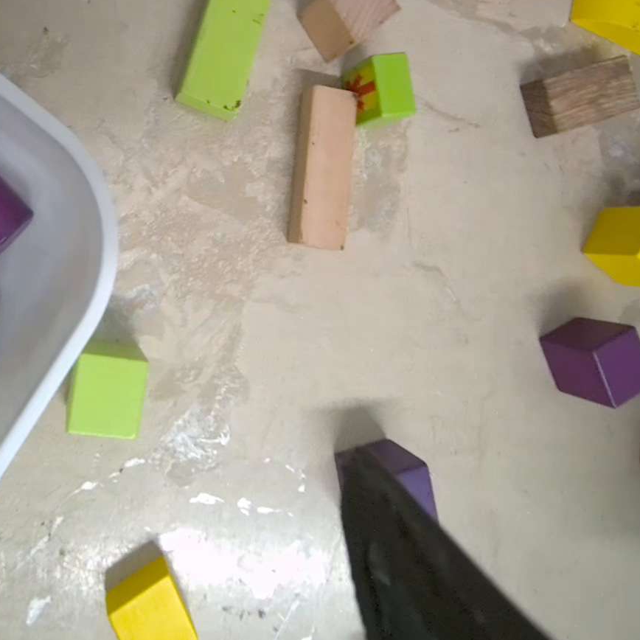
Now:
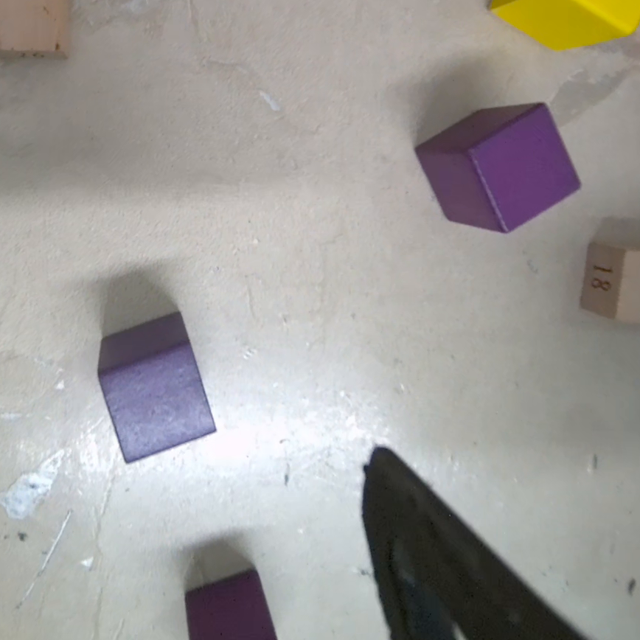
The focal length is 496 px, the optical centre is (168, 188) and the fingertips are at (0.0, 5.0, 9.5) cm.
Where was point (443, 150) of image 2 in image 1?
[565, 345]
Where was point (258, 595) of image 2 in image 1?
out of view
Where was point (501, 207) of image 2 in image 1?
[612, 392]
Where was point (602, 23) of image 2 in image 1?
out of view
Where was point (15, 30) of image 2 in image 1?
[316, 233]
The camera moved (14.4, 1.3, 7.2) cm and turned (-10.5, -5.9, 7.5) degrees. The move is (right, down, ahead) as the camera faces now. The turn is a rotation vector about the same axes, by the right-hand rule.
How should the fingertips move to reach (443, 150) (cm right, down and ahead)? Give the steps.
Same point in image 1: (565, 345)
Lens distortion: small
With the camera's turn undone = (565, 345) rotated by (10.5, 5.9, -7.5) degrees = (654, 201)
Disparity in x = 654 - 443 = 211 px
Pixels from centre = 654 - 168 = 486 px
Depth = (focal length * move right - pixels from centre * move ahead) / disparity = (496 * 14.4 - 486 * 7.2) / 211 = (7142.4 - 3499.2) / 211 = 3643.2 / 211 = 17.3 cm
Right of the camera = (x - centre x) * depth / focal length = (443 - 168) * 17.3 / 496 = 9.6 cm
Down from the camera = (y - centre y) * depth / focal length = (150 - 188) * 17.3 / 496 = -1.3 cm
Offset = (right, down, depth) - fingertips = (9.6, -1.3, 17.3) - (0.0, 5.0, 9.5) = (9.6, -6.3, 7.8) cm
Between the fingers? no
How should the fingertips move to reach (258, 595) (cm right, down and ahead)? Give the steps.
Same point in image 1: out of view, so can't triangulate
Depth ≈ 18.0 cm
Right of the camera ≈ 3.3 cm
Down from the camera ≈ 13.9 cm
Offset = (right, down, depth) - fingertips = (3.3, 13.9, 18.0) - (0.0, 5.0, 9.5) = (3.3, 8.9, 8.5) cm
Between the fingers? no
